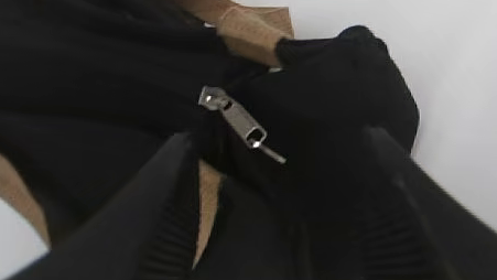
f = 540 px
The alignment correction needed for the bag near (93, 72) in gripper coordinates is 7.5 cm to the left and 2.5 cm down.
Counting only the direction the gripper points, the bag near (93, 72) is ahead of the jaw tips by 10.8 cm.
